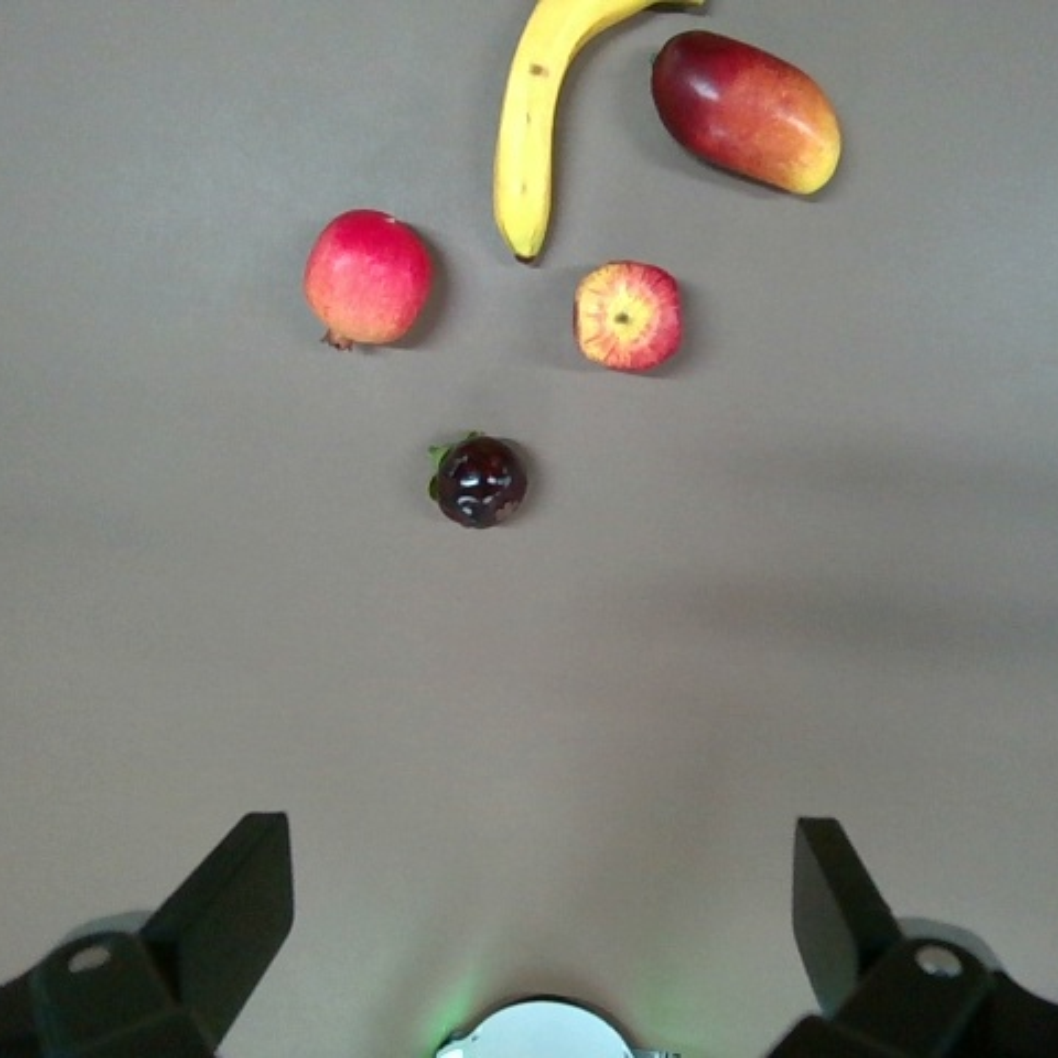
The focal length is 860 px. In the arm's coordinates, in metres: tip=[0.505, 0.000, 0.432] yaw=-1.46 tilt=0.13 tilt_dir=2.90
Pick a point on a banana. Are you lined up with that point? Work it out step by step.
Banana: at (523, 177)
Spot straight below the gripper: (609, 495)
Gap right in the picture ≈ -0.048 m
Gap up in the picture ≈ 0.202 m
Picture right, in the arm's axes = (cos(yaw), sin(yaw)) = (cos(-1.46), sin(-1.46)) = (0.111, -0.994)
Picture up, in the arm's axes = (-sin(yaw), cos(yaw)) = (0.994, 0.111)
Move = gap right * picture right + gap up * picture up = -0.048 * (0.111, -0.994) + 0.202 * (0.994, 0.111) = (0.195, 0.070) m
Goal = tip + move = (0.505, 0.000) + (0.195, 0.070) = (0.700, 0.070) m
Length of the move = sqrt(0.195^2 + 0.070^2) = 0.207 m
Lined up (within 0.02 m)? 0.207 >= 0.02, so no
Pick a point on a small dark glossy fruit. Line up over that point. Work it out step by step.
Small dark glossy fruit: at (479, 486)
Spot straight below the gripper: (609, 495)
Gap right in the picture ≈ -0.081 m
Gap up in the picture ≈ 0.015 m
Picture right, in the arm's axes = (cos(yaw), sin(yaw)) = (cos(-1.46), sin(-1.46)) = (0.111, -0.994)
Picture up, in the arm's axes = (-sin(yaw), cos(yaw)) = (0.994, 0.111)
Move = gap right * picture right + gap up * picture up = -0.081 * (0.111, -0.994) + 0.015 * (0.994, 0.111) = (0.006, 0.082) m
Goal = tip + move = (0.505, 0.000) + (0.006, 0.082) = (0.511, 0.082) m
Length of the move = sqrt(0.006^2 + 0.082^2) = 0.082 m
Already lined up (within 0.02 m)? 0.082 >= 0.02, so no
